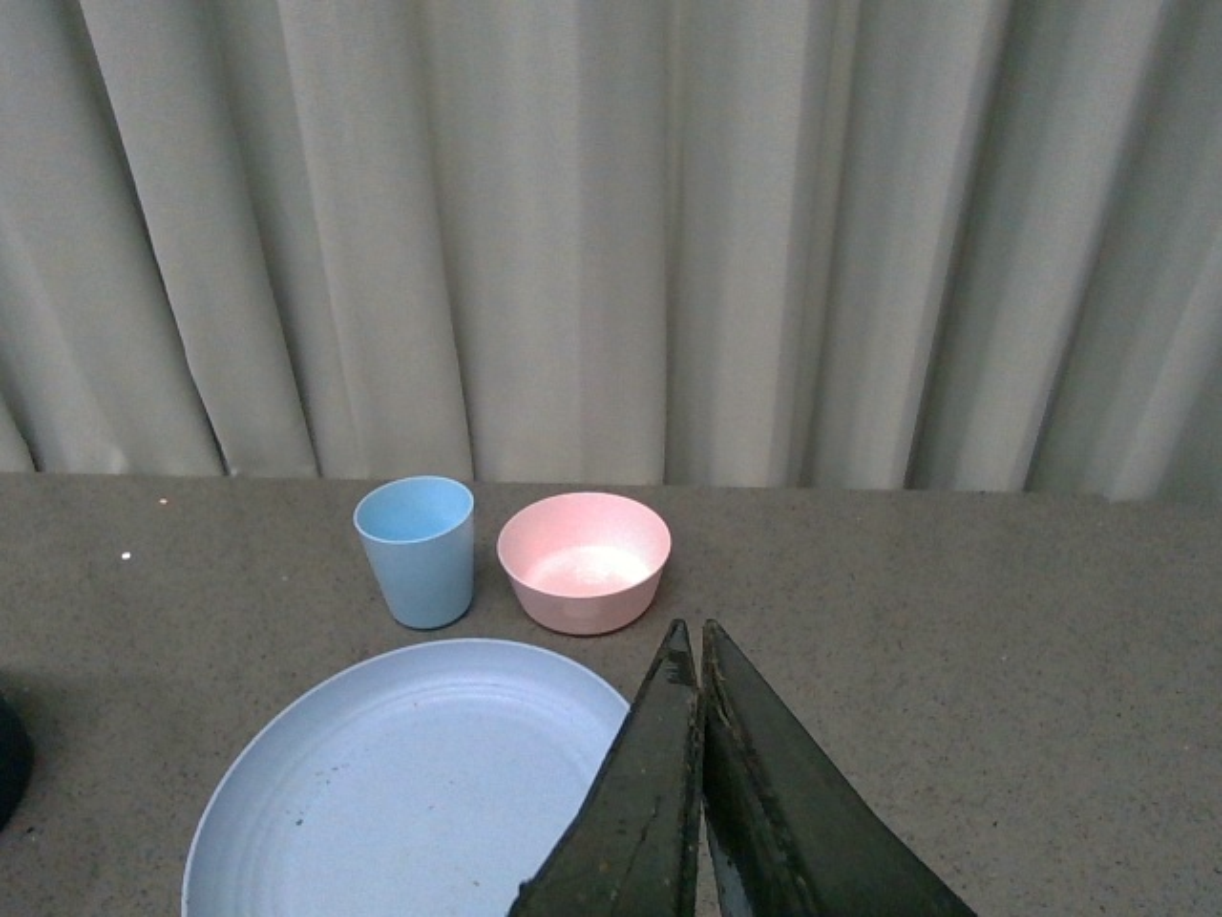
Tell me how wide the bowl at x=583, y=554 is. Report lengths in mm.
The bowl at x=583, y=554: about 112 millimeters.
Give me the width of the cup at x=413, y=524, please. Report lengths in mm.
Around 66 millimeters, I'd say.
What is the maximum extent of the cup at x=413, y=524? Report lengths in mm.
I'd guess 101 millimeters.
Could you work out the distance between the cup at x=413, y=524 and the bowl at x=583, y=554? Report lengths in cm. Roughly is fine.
13 centimeters
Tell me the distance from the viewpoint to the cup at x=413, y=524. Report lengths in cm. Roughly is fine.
Close to 53 centimeters.
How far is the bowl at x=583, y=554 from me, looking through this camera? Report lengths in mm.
The camera is 576 millimeters from the bowl at x=583, y=554.
